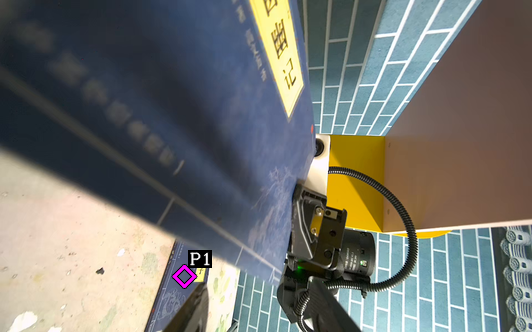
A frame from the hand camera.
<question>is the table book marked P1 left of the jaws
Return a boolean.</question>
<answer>True</answer>
